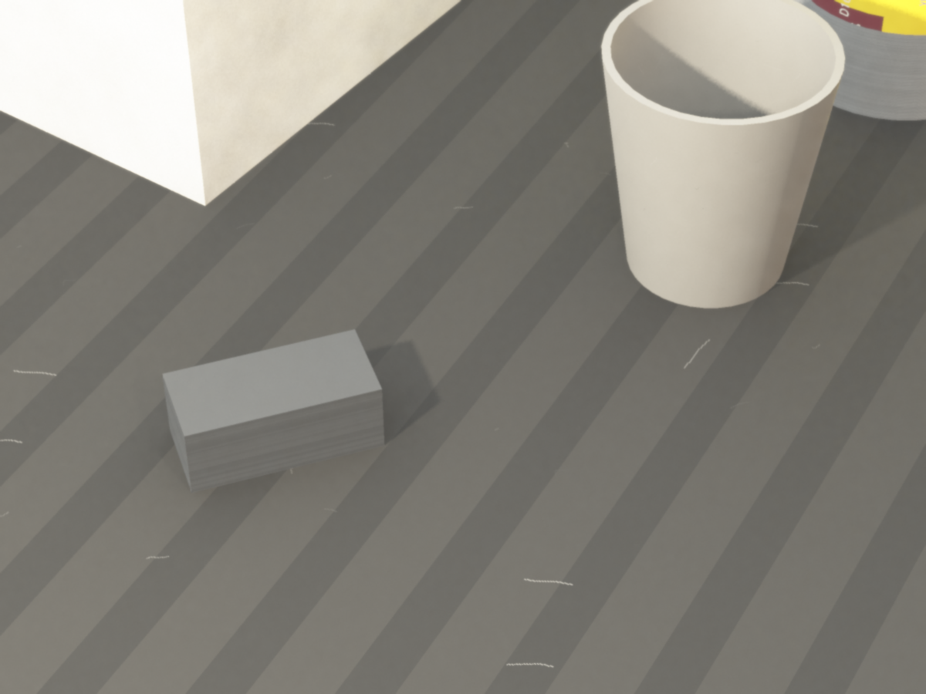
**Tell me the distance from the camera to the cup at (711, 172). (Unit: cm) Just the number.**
73

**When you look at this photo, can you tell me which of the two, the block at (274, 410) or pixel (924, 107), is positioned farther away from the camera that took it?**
pixel (924, 107)

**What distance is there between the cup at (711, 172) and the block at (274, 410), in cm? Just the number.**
16

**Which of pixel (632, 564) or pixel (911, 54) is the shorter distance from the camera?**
pixel (632, 564)

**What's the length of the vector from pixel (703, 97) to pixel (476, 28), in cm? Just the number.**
15

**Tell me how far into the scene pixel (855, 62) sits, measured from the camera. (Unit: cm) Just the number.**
85

